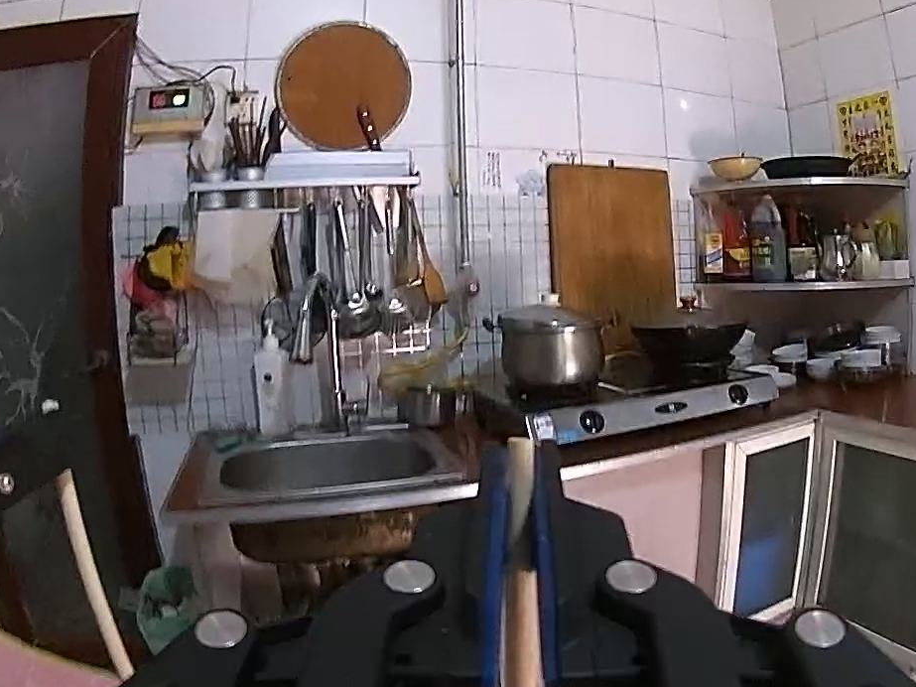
Give the pixel coordinates of a steel sink.
(325, 467)
Ignore everything else; how wide is the pot located at (553, 347)?
23 cm
